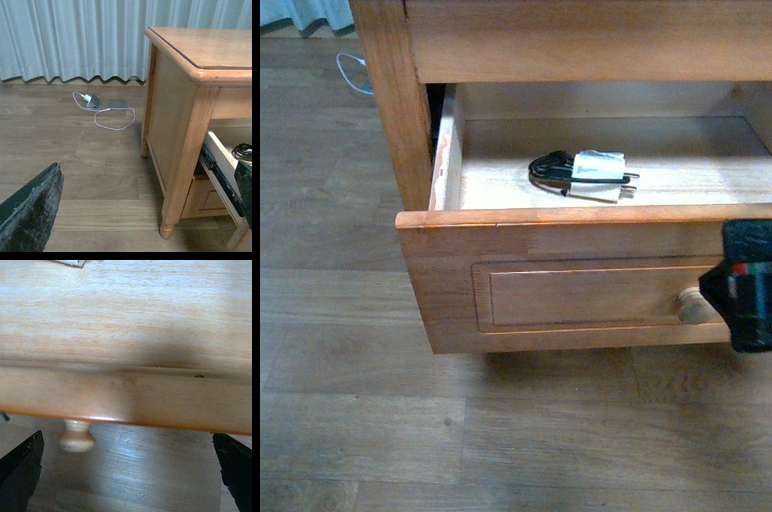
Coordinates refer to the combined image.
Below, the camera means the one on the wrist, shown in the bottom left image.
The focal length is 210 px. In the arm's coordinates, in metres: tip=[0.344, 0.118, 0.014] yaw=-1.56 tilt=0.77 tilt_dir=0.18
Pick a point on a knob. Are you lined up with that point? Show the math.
Knob: at (77, 435)
Going straight down, the gripper lands at: (124, 435)
Offset right in the picture ≈ -0.026 m
Offset up in the picture ≈ -0.001 m
Picture right, in the arm's axes = (cos(yaw), sin(yaw)) = (cos(-1.56), sin(-1.56)) = (0.011, -1.000)
Picture up, in the arm's axes = (-sin(yaw), cos(yaw)) = (1.000, 0.011)
Move = offset right × picture right + offset up × picture up = -0.026 × (0.011, -1.000) + (-0.001) × (1.000, 0.011) = (-0.001, 0.026) m
Goal = tip + move = (0.344, 0.118) + (-0.001, 0.026) = (0.343, 0.144) m
Distance to move = √((-0.001)² + 0.026²) = 0.026 m
Lined up (within 0.02 m)? 0.026 ≥ 0.02, so no
